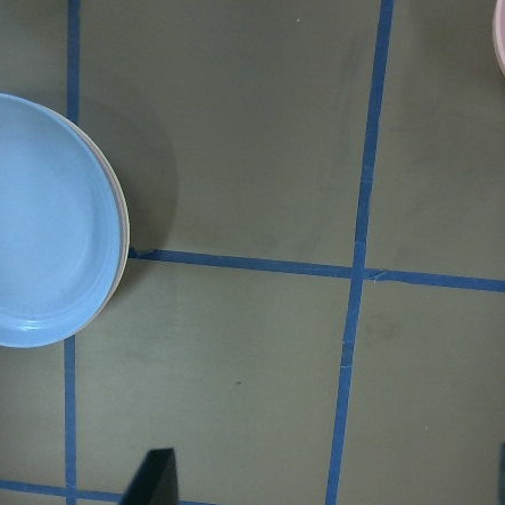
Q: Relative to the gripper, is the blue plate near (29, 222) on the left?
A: yes
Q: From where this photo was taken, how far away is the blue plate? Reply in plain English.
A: 447 mm.
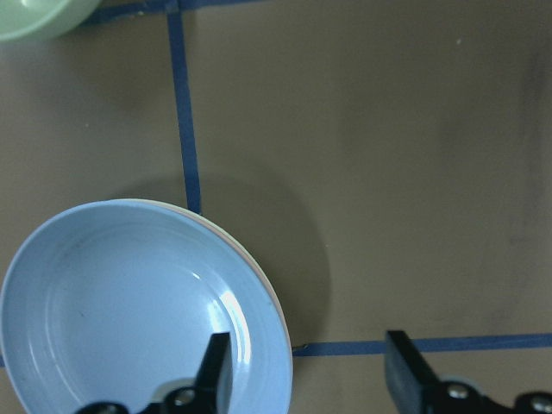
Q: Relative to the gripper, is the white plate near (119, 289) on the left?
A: yes
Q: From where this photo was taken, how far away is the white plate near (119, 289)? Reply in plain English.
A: 284 mm.
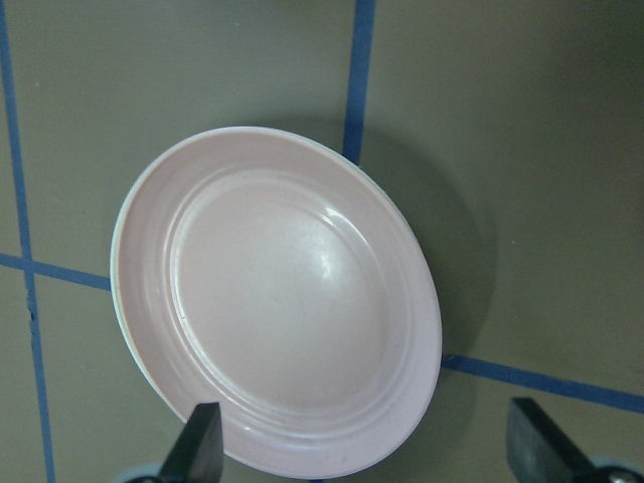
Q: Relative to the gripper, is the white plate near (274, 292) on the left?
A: yes
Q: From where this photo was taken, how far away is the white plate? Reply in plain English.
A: 281 mm.
